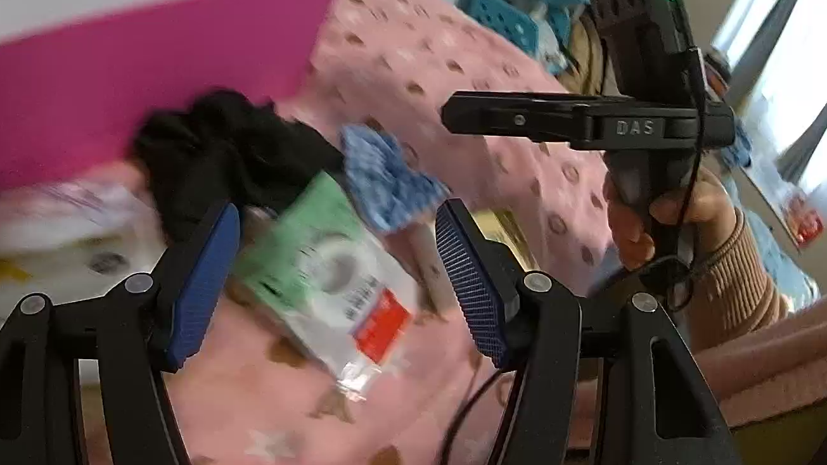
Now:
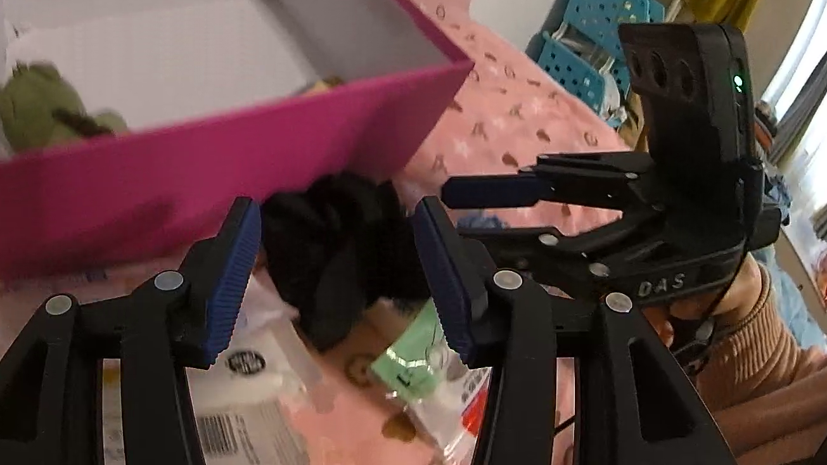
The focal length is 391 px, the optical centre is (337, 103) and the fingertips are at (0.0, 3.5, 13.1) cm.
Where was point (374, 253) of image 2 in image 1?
[244, 163]
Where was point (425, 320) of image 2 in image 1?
[292, 222]
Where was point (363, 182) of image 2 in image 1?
[235, 96]
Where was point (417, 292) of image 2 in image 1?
[286, 197]
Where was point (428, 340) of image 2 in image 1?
[294, 244]
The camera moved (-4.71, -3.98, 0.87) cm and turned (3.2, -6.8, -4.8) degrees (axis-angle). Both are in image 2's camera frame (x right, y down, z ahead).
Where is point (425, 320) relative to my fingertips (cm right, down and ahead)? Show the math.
Same point in image 1: (292, 222)
Lens distortion: too large to triangulate
Estimated depth ≈ 16.3 cm
Right of the camera ≈ 4.2 cm
Down from the camera ≈ 10.3 cm
Offset = (right, down, depth) - fingertips = (4.2, 10.3, 16.3) - (0.0, 3.5, 13.1) = (4.2, 6.8, 3.2) cm
Would closing now pinch that exact spot? no
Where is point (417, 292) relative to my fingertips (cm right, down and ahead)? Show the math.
Same point in image 1: (286, 197)
Lens distortion: too large to triangulate
Estimated depth ≈ 17.6 cm
Right of the camera ≈ 4.0 cm
Down from the camera ≈ 9.4 cm
Offset = (right, down, depth) - fingertips = (4.0, 9.4, 17.6) - (0.0, 3.5, 13.1) = (4.0, 5.9, 4.5) cm
Would closing now pinch that exact spot? no
